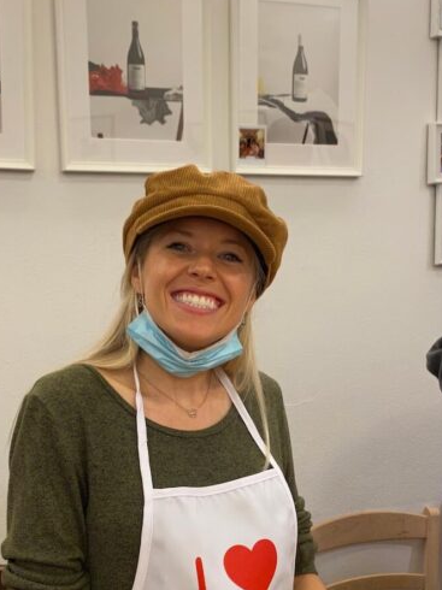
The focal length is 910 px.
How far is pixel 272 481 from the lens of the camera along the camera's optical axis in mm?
1304

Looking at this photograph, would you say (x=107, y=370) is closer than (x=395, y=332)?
Yes

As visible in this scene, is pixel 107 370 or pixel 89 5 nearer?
pixel 107 370

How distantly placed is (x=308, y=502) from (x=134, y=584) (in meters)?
1.27

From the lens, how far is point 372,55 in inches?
94.1

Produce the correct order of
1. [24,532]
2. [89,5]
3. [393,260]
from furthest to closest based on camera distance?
1. [393,260]
2. [89,5]
3. [24,532]

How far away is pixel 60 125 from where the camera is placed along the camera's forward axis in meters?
2.07

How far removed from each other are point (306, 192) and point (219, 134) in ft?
0.87

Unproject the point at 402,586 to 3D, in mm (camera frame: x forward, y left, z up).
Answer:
(2388, -495, -791)

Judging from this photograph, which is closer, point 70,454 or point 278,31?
point 70,454

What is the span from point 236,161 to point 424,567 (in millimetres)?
1201

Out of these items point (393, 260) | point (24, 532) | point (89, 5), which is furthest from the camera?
point (393, 260)

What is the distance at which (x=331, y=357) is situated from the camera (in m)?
2.40

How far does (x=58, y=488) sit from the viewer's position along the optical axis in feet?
3.81

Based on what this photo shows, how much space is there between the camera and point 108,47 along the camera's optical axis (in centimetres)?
211

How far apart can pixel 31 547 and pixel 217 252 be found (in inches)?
18.1

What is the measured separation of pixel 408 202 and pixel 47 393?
150cm

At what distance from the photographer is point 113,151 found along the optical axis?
2126 mm

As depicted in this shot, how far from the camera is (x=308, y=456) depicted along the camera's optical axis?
2388mm

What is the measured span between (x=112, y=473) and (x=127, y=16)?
126 cm

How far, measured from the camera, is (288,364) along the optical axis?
2.35 m

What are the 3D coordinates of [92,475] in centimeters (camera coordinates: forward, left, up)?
(119, 17, -24)

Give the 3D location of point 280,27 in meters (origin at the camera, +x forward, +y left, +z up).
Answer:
(2.27, -0.14, 0.63)
